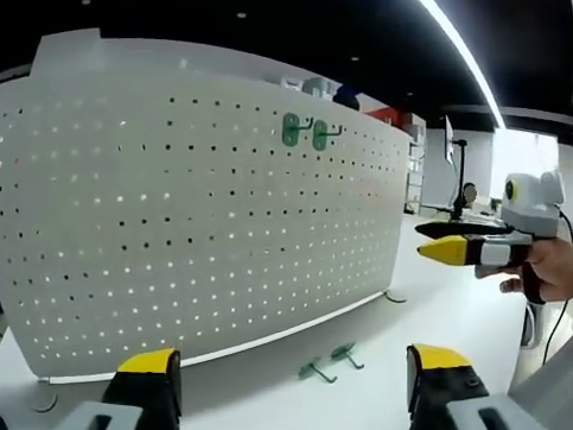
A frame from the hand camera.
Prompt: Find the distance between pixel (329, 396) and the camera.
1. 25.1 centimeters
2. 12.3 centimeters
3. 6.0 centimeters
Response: 1

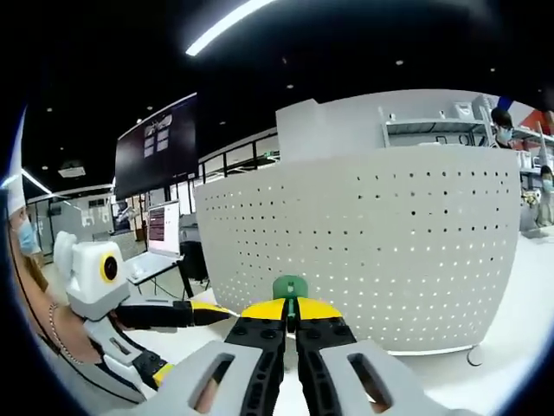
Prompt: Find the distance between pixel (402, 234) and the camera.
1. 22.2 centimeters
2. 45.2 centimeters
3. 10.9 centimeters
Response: 1

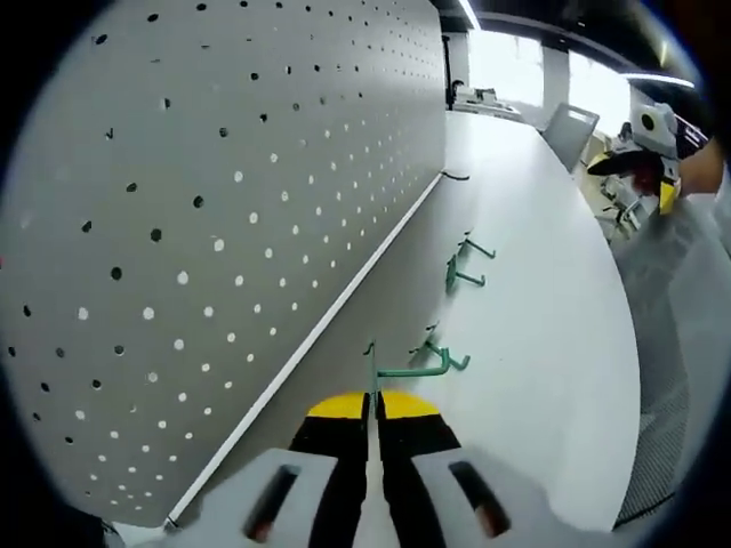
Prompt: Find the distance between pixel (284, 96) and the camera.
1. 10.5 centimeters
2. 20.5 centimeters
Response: 1

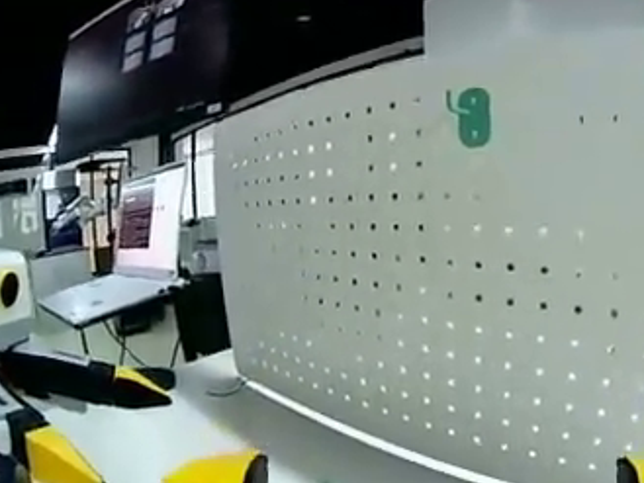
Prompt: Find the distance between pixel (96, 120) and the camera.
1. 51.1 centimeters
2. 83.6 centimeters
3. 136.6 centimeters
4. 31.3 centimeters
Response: 2

